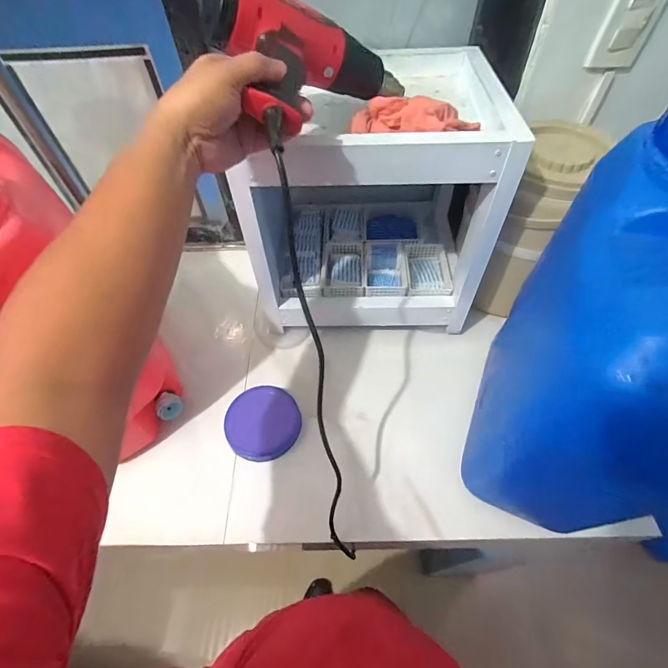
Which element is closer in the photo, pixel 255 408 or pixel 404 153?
pixel 404 153

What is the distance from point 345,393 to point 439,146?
397 millimetres

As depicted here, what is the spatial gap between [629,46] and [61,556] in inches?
33.72

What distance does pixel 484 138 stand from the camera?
16.41 inches

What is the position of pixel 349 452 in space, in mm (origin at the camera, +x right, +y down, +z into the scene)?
(24, 186, 581)

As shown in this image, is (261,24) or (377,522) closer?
(261,24)

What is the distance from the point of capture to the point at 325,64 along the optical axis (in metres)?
0.44

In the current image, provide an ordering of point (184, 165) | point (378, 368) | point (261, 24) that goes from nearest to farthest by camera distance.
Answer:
1. point (184, 165)
2. point (261, 24)
3. point (378, 368)

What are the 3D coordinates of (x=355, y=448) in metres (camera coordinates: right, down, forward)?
(0.034, 0.181, 0.584)

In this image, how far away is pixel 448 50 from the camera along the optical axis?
0.58 meters

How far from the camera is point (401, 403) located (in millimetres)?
625

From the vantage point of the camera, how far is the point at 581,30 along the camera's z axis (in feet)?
1.75

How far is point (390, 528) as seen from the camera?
0.52m

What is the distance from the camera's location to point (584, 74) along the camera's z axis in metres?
0.58

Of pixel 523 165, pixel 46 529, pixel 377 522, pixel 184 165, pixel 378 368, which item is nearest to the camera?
pixel 46 529

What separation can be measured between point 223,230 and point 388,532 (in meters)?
0.69

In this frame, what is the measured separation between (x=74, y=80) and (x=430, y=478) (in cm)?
84.9

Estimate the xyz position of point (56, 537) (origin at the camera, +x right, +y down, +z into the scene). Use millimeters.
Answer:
(-141, 104, 190)

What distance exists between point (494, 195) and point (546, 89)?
11.66 inches

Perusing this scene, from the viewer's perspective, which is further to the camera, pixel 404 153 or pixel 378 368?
pixel 378 368

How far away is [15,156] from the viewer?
471 mm

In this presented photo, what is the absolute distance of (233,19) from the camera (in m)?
0.37

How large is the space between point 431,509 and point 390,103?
0.55 meters
